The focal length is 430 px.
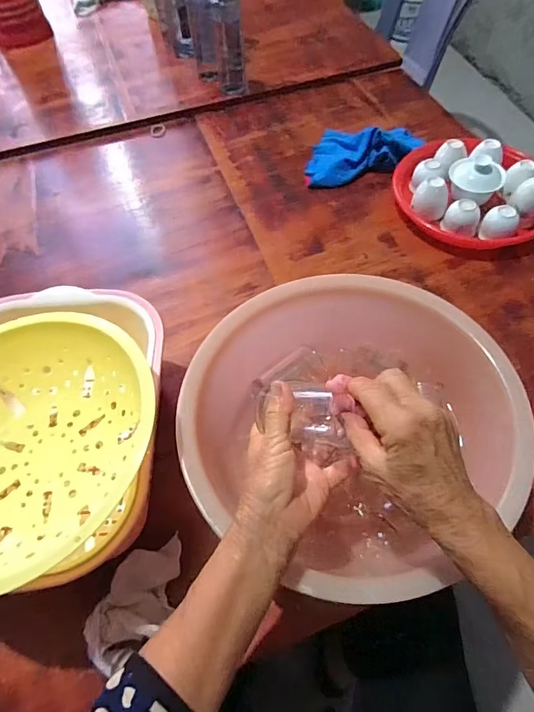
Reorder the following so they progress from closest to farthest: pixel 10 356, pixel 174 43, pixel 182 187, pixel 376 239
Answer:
pixel 10 356
pixel 376 239
pixel 182 187
pixel 174 43

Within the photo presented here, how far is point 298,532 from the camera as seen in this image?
31.4 centimetres

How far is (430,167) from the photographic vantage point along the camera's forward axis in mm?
694

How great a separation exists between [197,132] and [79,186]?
24.3cm

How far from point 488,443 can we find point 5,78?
1326 millimetres

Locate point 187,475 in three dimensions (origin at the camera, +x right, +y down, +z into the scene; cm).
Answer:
(-7.1, 10.8, 38.3)

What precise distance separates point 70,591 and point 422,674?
41.6 centimetres

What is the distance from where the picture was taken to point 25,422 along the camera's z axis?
1.515 ft

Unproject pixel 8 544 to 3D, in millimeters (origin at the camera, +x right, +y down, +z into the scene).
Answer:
(-226, 166, 380)

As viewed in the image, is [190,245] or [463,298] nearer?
[463,298]

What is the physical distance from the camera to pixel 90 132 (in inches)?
35.27

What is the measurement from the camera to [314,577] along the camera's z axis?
33.0 centimetres

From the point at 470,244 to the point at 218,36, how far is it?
599mm

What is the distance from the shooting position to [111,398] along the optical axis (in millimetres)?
444

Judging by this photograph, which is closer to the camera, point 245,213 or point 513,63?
point 245,213

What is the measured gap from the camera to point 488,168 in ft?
2.104

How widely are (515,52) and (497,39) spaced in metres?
0.098

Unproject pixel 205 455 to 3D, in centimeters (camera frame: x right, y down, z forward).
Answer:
(-5.8, 9.5, 40.8)

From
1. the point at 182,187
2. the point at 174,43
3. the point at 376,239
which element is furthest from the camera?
the point at 174,43

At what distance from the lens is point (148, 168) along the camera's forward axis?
2.625 feet

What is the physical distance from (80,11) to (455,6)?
3.111 ft

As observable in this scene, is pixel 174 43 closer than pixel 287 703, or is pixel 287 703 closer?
pixel 287 703

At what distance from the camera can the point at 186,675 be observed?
10.40 inches
